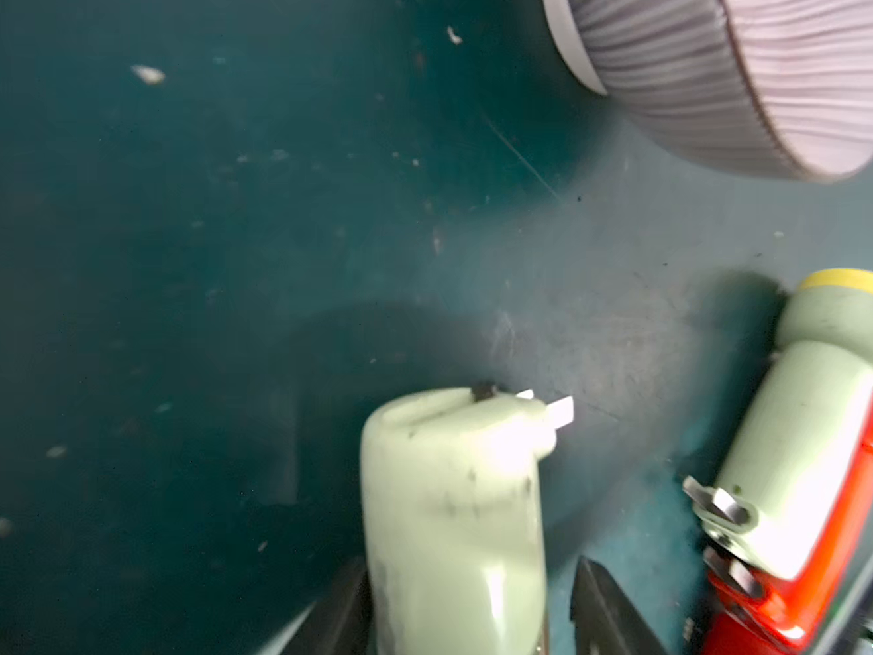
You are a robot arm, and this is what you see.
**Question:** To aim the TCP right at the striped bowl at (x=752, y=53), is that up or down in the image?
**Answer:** up

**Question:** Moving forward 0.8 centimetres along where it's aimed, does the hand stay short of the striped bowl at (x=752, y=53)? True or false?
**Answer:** true

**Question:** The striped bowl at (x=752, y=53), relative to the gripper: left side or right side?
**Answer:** right

